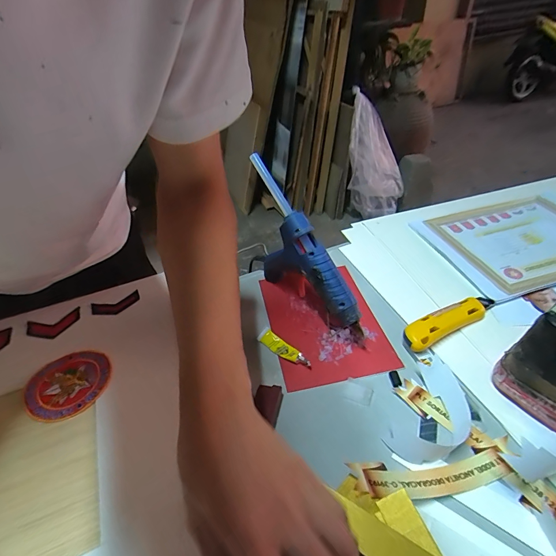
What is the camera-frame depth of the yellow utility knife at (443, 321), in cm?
43.6
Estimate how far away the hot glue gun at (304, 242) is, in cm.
46.4
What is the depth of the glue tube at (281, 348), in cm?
42.3
